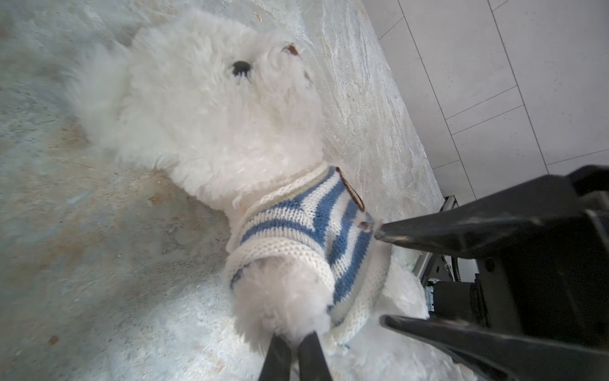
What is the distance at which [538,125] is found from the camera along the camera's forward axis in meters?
0.421

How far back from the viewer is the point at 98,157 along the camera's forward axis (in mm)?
141

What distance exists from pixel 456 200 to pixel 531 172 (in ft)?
0.473

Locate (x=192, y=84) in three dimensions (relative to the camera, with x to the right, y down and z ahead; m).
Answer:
(-0.052, -0.057, 0.110)

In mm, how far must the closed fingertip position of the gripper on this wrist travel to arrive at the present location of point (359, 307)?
37

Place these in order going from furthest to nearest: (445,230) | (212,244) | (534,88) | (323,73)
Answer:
(534,88) > (323,73) > (212,244) > (445,230)

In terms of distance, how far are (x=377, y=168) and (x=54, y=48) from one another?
37.2 centimetres

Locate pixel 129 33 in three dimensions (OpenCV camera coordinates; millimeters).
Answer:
(-130, -125, 168)

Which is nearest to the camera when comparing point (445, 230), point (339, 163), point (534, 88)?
point (445, 230)

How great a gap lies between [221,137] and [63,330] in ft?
0.435

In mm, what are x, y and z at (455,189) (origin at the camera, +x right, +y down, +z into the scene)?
(423, -33, 555)

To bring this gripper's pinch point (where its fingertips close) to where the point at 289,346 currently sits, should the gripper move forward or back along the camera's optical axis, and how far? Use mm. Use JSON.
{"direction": "back", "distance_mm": 21}

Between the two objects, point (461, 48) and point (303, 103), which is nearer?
point (303, 103)

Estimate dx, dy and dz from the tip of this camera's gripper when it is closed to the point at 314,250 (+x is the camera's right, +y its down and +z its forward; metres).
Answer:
(0.010, -0.030, 0.004)

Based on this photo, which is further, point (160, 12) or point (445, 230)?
point (160, 12)

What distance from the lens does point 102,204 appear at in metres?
0.138

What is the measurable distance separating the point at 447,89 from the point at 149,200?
0.610 meters

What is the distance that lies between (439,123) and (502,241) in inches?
20.09

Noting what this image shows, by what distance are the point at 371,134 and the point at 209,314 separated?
345 mm

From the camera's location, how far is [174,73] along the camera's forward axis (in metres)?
0.108

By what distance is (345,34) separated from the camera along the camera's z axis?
385 millimetres

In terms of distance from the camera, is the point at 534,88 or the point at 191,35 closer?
the point at 191,35

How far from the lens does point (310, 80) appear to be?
124mm

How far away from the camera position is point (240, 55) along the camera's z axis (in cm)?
11.9

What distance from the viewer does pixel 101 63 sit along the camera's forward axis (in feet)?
0.323

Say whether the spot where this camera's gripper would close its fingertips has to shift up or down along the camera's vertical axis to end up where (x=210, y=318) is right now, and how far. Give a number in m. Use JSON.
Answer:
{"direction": "down", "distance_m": 0.031}

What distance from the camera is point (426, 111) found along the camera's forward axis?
1.720ft
